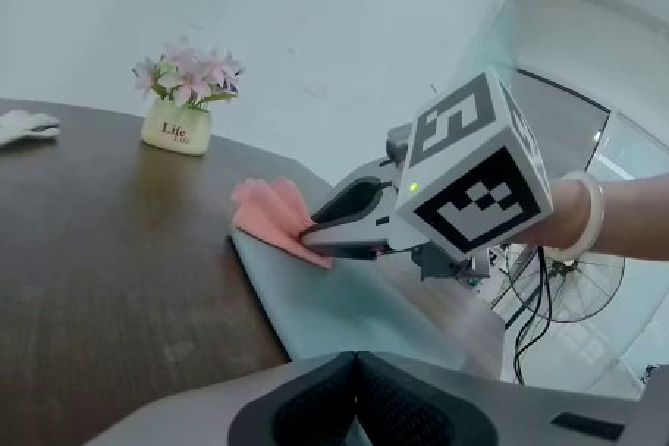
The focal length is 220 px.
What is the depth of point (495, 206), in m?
0.098
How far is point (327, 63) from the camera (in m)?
0.654
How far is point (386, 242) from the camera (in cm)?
15.3
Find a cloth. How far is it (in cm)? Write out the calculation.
Pixel: (269, 211)
Opposite edges: (273, 246), (300, 191)
Size in pixels = √((300 - 273)² + (246 - 191)²) = 61 px
Actual size ≈ 5.9 cm
Depth = focal length · actual size / size in pixels = 220 · 5.9 / 61 = 21.3 cm
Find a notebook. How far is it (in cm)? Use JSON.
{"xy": [338, 305], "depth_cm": 17.6}
